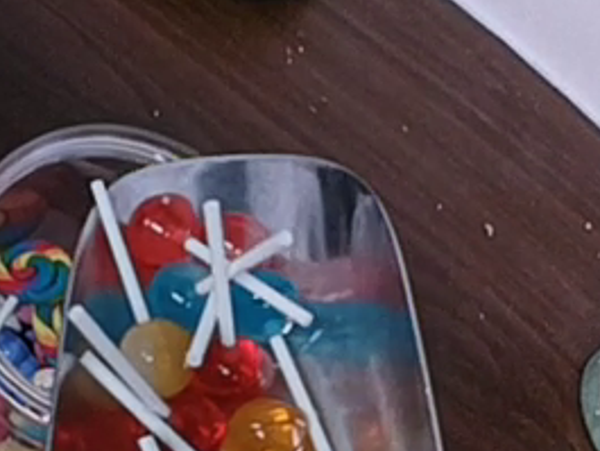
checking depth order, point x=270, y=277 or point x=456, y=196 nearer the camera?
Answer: Point x=270, y=277
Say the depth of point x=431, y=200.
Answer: Roughly 15.4 inches
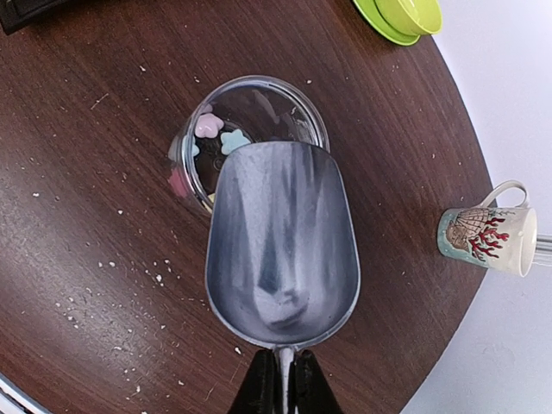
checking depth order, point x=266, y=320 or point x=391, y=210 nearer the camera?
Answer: Point x=266, y=320
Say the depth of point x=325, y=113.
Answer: Roughly 11.3 inches
